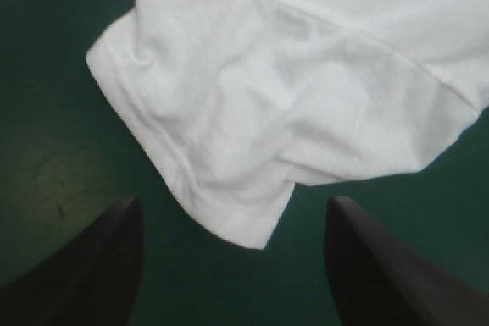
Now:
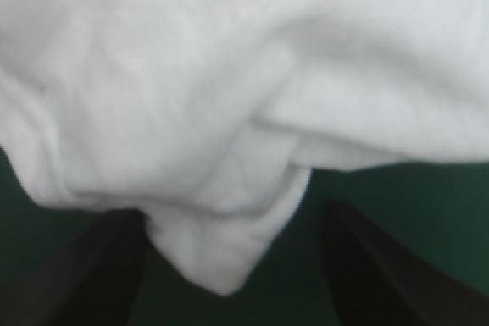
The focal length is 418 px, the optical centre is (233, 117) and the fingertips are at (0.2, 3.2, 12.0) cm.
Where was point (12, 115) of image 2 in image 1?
[166, 154]
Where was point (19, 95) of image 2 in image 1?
[172, 146]
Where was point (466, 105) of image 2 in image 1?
[355, 156]
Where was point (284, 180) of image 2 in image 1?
[283, 187]
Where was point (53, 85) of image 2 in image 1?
[189, 142]
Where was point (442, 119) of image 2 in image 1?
[347, 163]
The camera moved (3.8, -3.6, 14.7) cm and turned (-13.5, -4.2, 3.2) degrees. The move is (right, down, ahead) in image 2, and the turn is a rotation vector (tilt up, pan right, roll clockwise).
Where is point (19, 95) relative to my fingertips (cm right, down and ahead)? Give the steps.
In image 1: (172, 146)
Lens distortion: small
Without the rotation = (172, 146) rotated by (13.5, 4.2, -3.2) degrees = (202, 50)
Parallax in x = 202 - 19 = 183 px
Pixels from centre = 202 - 233 = -31 px
Depth = (focal length * move right - pixels from centre * move ahead) / parallax = (418 * 3.8 - (-31) * 14.7) / 183 = (1588.4 - (-455.7)) / 183 = 2044.1 / 183 = 11.2 cm
Right of the camera = (x - centre x) * depth / focal length = (19 - 233) * 11.2 / 418 = -5.7 cm
Down from the camera = (y - centre y) * depth / focal length = (95 - 117) * 11.2 / 418 = -0.6 cm
Offset = (right, down, depth) - fingertips = (-5.7, -0.6, 11.2) - (0.2, 3.2, 12.0) = (-5.9, -3.8, -0.8) cm
Is that point where the fingertips would close? no
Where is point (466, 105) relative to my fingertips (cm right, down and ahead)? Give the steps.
In image 1: (355, 156)
Lens distortion: small
Without the rotation = (355, 156) rotated by (13.5, 4.2, -3.2) degrees = (390, 49)
Parallax in x = 390 - 466 = -76 px
Pixels from centre = 390 - 233 = 157 px
Depth = (focal length * move right - pixels from centre * move ahead) / parallax = (418 * 3.8 - 157 * 14.7) / (-76) = (1588.4 - 2307.9) / (-76) = -719.5 / (-76) = 9.5 cm
Right of the camera = (x - centre x) * depth / focal length = (466 - 233) * 9.5 / 418 = 5.3 cm
Down from the camera = (y - centre y) * depth / focal length = (105 - 117) * 9.5 / 418 = -0.3 cm
Offset = (right, down, depth) - fingertips = (5.3, -0.3, 9.5) - (0.2, 3.2, 12.0) = (5.1, -3.5, -2.5) cm
Is that point where the fingertips would close? no
